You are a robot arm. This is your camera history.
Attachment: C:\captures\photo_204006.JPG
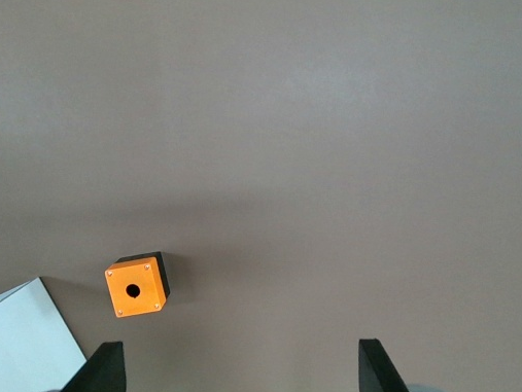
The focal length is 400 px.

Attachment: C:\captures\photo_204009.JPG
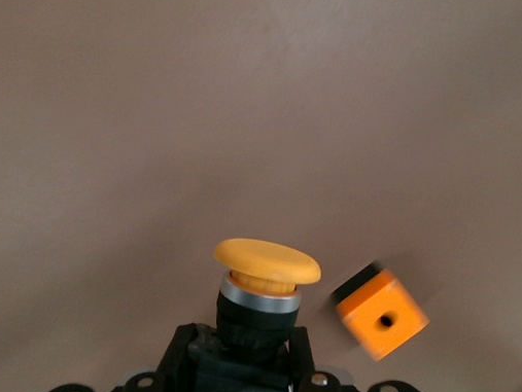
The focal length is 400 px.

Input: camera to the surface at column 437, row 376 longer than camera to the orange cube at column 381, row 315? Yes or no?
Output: Yes.
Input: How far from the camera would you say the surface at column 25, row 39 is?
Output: Approximately 43.2 cm.
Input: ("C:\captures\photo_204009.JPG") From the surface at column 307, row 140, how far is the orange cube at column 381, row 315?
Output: Approximately 22.6 cm.
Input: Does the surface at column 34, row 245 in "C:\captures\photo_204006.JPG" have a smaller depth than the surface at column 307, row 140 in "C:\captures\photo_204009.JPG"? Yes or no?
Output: No.
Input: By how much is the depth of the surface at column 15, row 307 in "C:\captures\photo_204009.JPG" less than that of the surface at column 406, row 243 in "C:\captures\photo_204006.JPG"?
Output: 15.6 cm.
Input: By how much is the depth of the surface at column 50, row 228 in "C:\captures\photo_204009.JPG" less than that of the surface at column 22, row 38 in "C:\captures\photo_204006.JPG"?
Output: 13.1 cm.
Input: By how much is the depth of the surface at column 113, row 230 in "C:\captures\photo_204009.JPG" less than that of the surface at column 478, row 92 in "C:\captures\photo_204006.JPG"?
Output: 12.5 cm.
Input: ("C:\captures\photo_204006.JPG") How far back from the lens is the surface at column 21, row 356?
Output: Approximately 55.3 cm.
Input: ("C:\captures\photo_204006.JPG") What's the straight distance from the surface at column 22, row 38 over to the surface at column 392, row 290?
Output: Approximately 71.3 cm.
